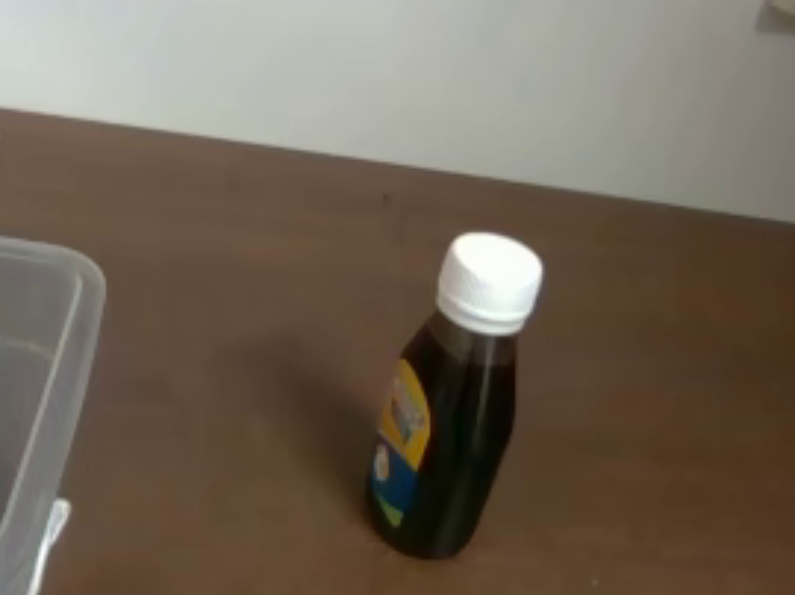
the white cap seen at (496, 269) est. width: 1.2 in
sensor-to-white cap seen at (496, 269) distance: 11.6 in
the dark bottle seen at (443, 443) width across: 1.5 in
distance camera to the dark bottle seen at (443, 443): 12.3 in
